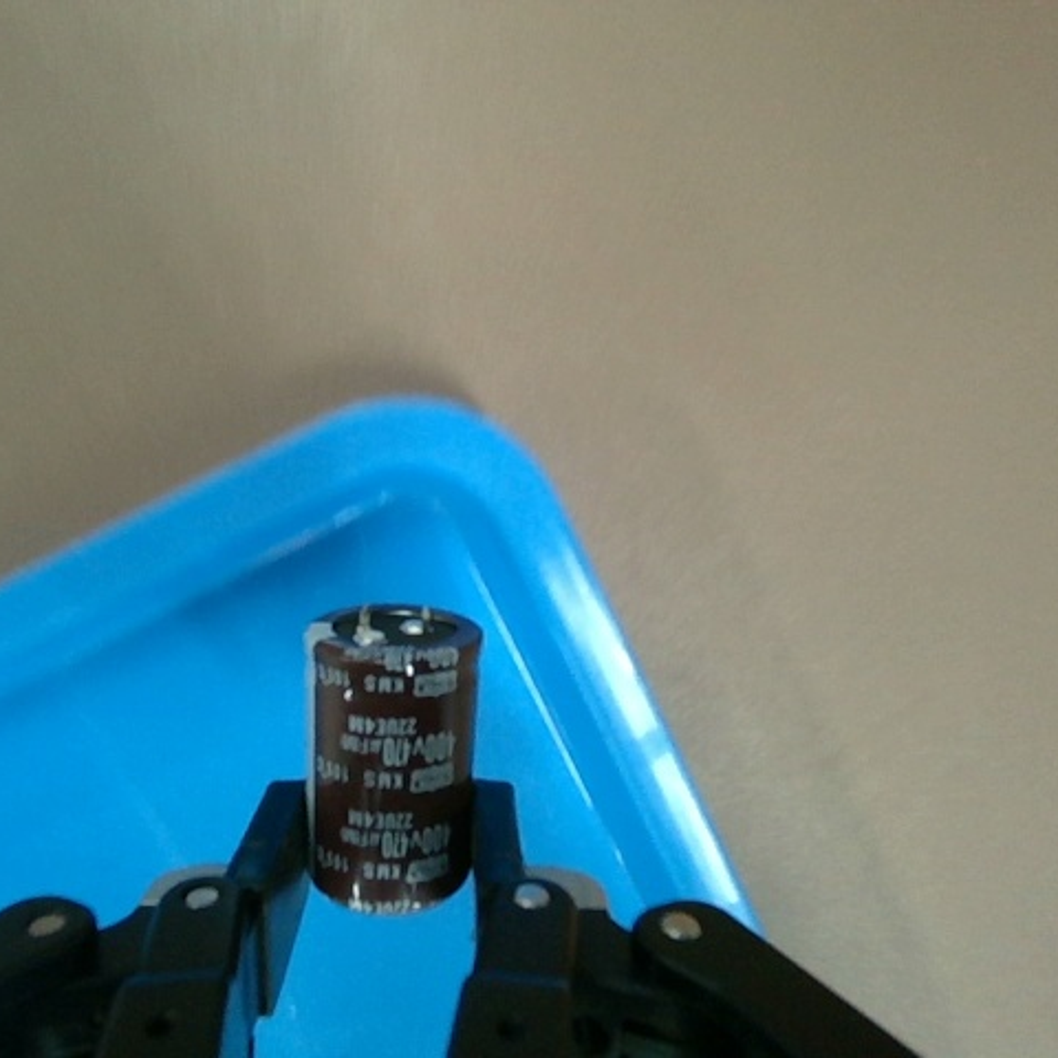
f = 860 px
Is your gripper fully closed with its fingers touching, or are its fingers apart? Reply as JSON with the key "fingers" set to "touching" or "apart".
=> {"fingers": "apart"}
Could you tell me how far apart the capacitor @ (x=391, y=761) and the glossy blue plastic tray @ (x=598, y=640) really are, in m?
=> 0.066 metres.
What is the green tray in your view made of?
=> The tray is blue, and looks like plastic.
For a two-finger grasp, how wide is the capacitor @ (x=391, y=761), in m?
=> 0.027 metres.
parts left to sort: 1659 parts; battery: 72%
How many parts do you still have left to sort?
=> 1659 parts
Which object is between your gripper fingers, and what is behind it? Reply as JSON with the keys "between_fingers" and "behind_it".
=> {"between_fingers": "brown cylindrical capacitor", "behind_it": "blue plastic tray"}
length the capacitor @ (x=391, y=761) please
Use m.
=> 0.052 metres.
